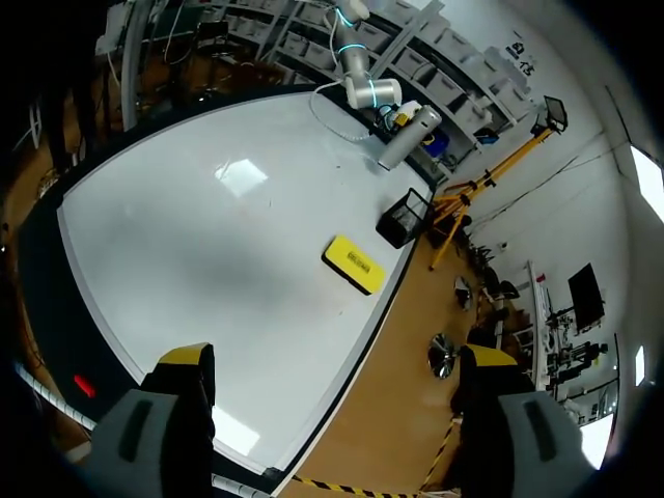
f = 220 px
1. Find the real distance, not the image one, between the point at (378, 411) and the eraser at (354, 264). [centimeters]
Somewhere around 117.0 centimeters.
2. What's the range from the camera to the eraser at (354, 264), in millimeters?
359 millimeters from the camera.
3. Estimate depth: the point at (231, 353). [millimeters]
The point at (231, 353) sits about 232 millimeters away.
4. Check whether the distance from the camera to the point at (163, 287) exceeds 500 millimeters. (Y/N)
N
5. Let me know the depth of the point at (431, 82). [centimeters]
Somewhere near 124.6 centimeters.
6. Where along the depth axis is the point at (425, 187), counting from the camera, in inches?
Close to 27.6 inches.
